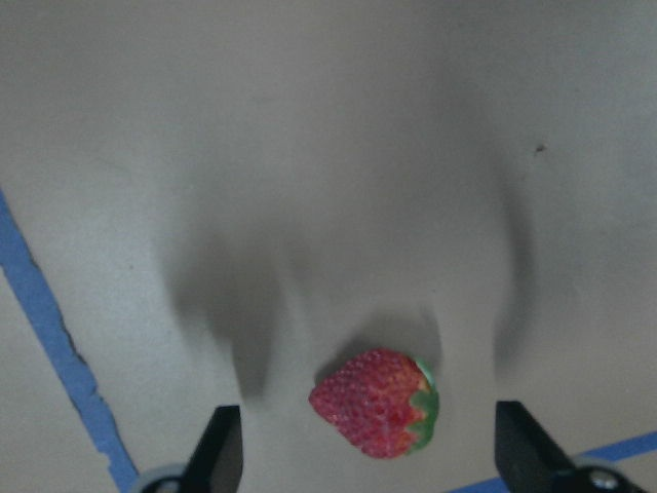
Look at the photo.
(1) I'd like the distance from the camera to the surface at (625, 455). [inches]
Solution: 7.5 in
(2) Depth reading at the surface at (31, 303)? [inches]
Solution: 5.4 in
(3) If I drew a straight line from the surface at (31, 303) to the surface at (126, 213), how long would it be? [inches]
Solution: 1.6 in
(4) In this photo, does the surface at (629, 38) lie less than 8 in from the point the shot was taken from? True or false?
Solution: true
(5) Judge whether the surface at (454, 329) lies more than 5 in away from the camera. True or false?
Solution: true
(6) Can you estimate how far the surface at (454, 413) is from the surface at (454, 329)? [inches]
Solution: 1.4 in
